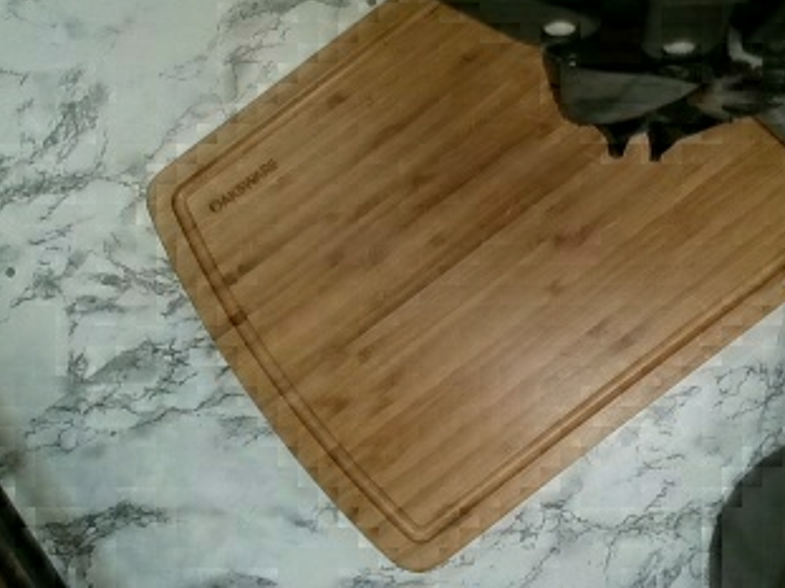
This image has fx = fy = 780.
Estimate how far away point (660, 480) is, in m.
0.468
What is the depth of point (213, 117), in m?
0.501
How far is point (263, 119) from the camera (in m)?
0.492
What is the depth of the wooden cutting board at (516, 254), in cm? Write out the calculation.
Real span ≈ 29.5 cm
Edge pixels: (347, 33), (635, 409)
Span in pixels = √((635 - 347)² + (409 - 33)²) = 474 px
Distance from the camera = focal length × real span / span in pixels = 780 × 29.5 / 474 = 48.5 cm
